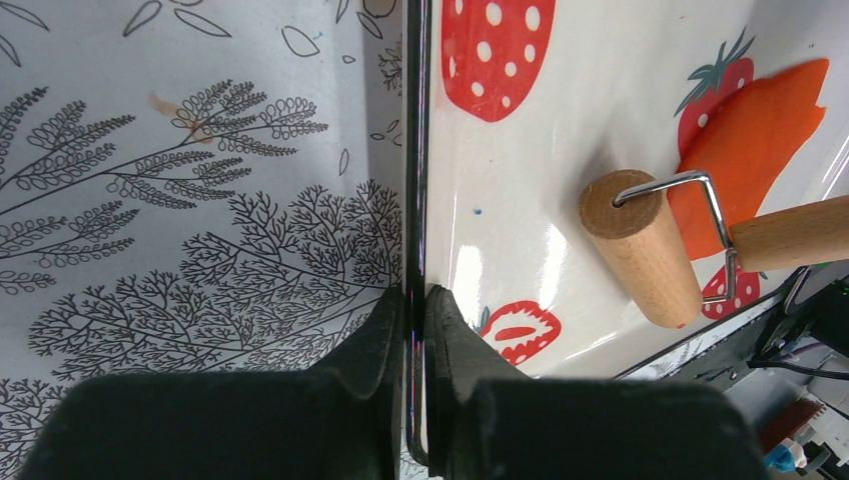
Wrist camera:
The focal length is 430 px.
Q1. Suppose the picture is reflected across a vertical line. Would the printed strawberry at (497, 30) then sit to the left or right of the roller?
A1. Right

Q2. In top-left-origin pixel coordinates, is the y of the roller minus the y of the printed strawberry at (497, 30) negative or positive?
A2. Positive

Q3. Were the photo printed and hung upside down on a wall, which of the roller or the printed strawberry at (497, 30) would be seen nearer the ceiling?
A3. The roller

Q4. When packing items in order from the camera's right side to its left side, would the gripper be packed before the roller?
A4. No

